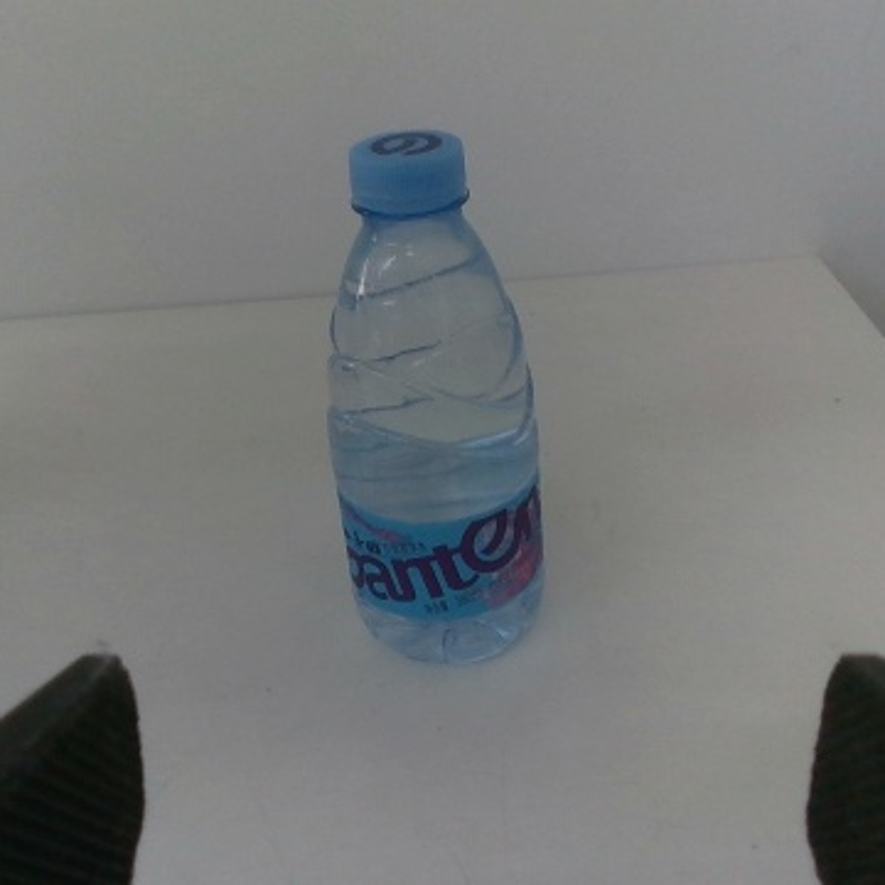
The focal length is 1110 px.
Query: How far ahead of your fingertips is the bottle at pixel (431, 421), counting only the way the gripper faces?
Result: 201 millimeters
